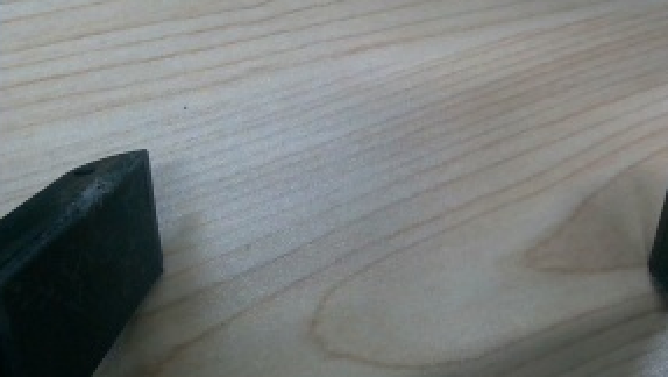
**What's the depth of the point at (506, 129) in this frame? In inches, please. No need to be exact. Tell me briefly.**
Seen from the camera, the point at (506, 129) lies at a depth of 4 in.

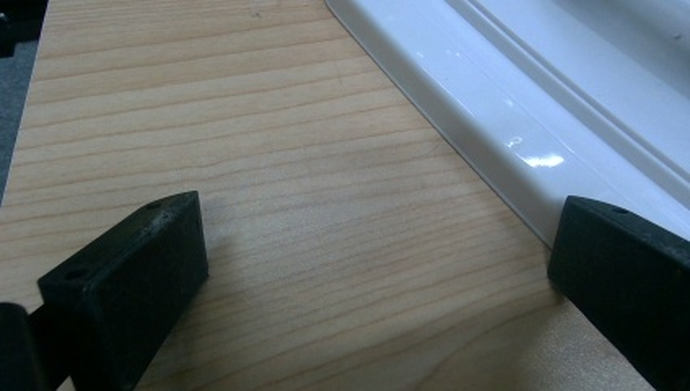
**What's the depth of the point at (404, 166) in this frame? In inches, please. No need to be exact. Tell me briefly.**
Seen from the camera, the point at (404, 166) lies at a depth of 4 in.

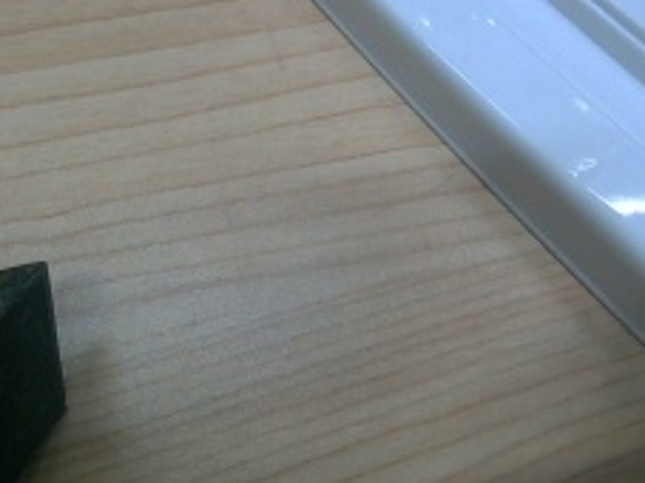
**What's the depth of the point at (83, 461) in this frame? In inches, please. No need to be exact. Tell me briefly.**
Seen from the camera, the point at (83, 461) lies at a depth of 4 in.

